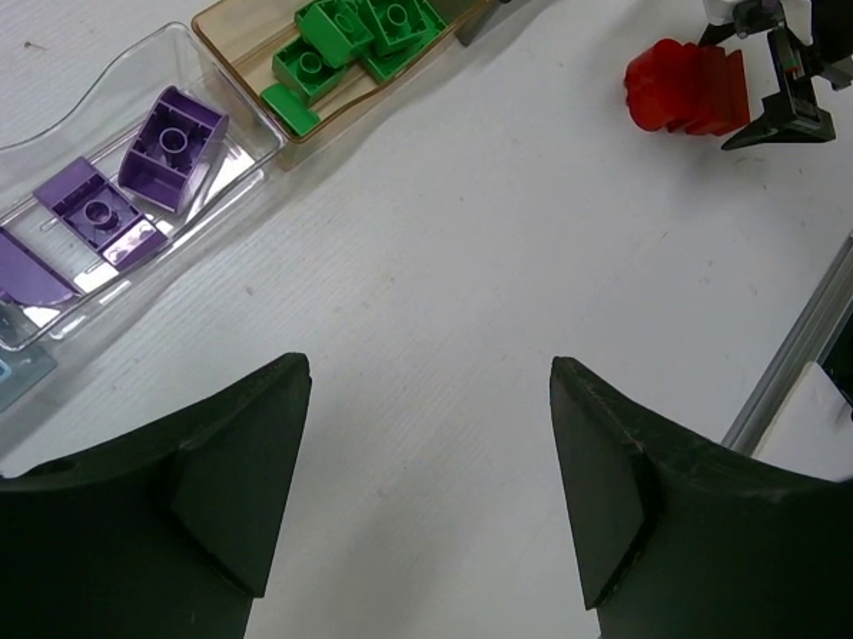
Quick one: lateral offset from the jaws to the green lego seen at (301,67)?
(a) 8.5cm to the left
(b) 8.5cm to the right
(a) 8.5cm to the left

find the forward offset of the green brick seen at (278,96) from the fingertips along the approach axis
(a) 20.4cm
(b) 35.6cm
(a) 20.4cm

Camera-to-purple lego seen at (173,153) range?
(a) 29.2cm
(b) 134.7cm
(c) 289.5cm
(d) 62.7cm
(a) 29.2cm

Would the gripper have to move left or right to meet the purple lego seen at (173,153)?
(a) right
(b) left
(b) left

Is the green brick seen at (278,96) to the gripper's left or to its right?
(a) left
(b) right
(a) left

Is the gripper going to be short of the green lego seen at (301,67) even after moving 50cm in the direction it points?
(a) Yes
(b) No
(b) No

